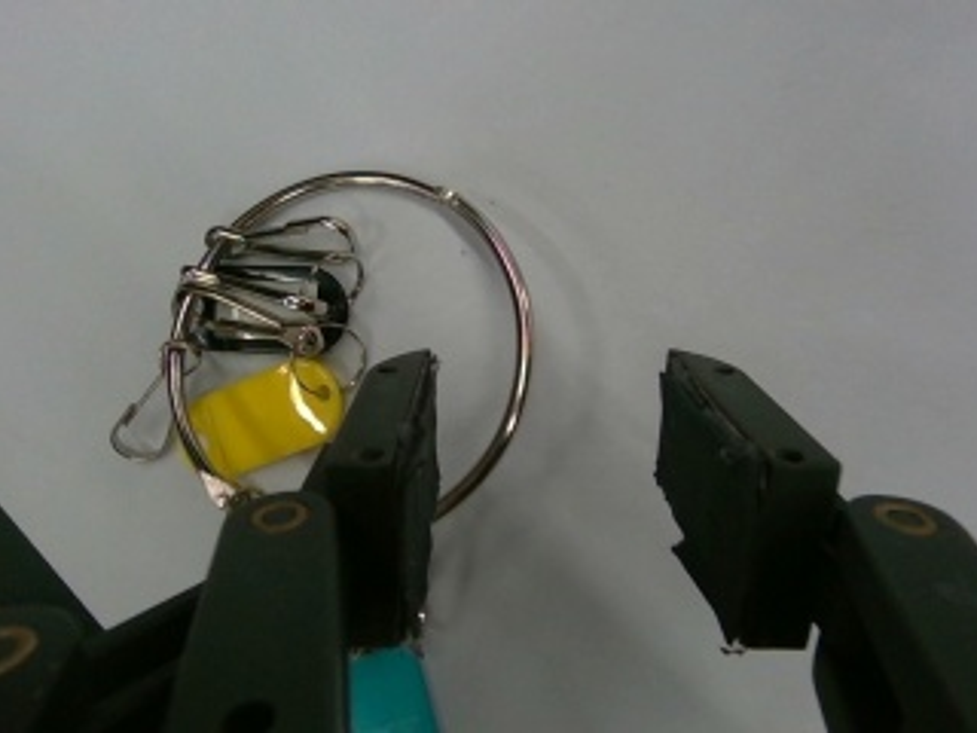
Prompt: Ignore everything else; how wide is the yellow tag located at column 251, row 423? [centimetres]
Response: 2.3 centimetres

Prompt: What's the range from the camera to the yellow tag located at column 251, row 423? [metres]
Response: 0.165 metres

